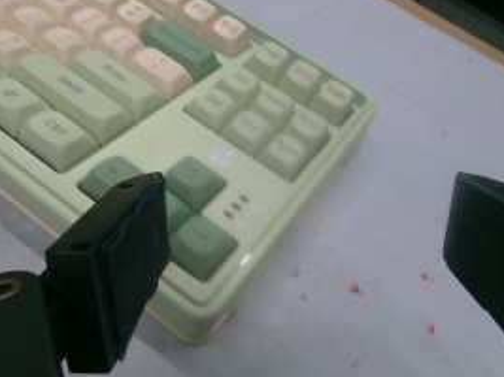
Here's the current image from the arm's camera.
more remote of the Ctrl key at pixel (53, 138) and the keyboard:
The keyboard
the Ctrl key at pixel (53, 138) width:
2.2 cm
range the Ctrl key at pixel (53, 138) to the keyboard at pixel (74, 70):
4.3 cm
